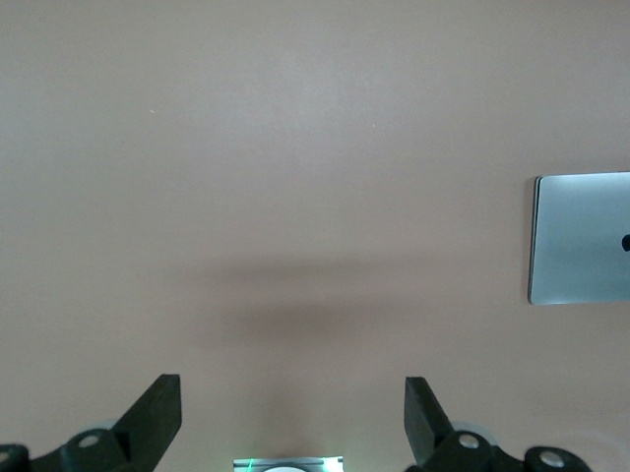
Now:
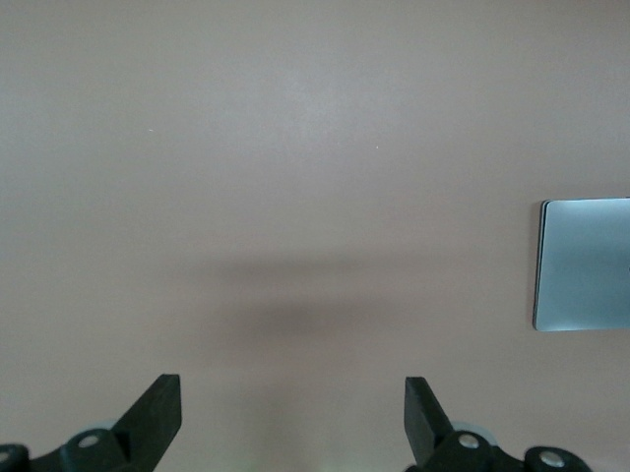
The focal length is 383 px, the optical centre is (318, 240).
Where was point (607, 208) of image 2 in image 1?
[600, 182]
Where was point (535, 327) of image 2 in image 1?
[530, 302]
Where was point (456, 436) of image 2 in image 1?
on the gripper
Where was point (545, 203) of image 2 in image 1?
[539, 178]
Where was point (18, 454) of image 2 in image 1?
on the gripper
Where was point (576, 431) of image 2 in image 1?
[575, 405]
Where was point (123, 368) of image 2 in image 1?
[125, 355]
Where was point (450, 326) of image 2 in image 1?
[448, 304]
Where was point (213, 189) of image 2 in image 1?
[209, 173]
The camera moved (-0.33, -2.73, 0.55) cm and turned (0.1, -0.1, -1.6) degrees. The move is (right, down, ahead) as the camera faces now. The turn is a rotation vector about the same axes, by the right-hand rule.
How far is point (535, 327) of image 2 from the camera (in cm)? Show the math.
Match in image 1: (530, 302)
Lens distortion: small
Without the rotation = (530, 302) rotated by (-0.1, 0.1, 1.6) degrees = (529, 309)
Shift in y = 309 - 327 = -18 px
Pixels from centre = 309 - 240 = 69 px
Depth = (focal length × move down - pixels from centre × move ahead) / shift = (383 × (-2.73) - 69 × 0.55) / (-18) = (-1045.59 - 37.95) / (-18) = -1083.54 / (-18) = 60.2 cm
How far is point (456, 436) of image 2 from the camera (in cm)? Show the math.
Match in image 1: it moves with the camera, so can't triangulate
Estimated depth ≈ 10.5 cm
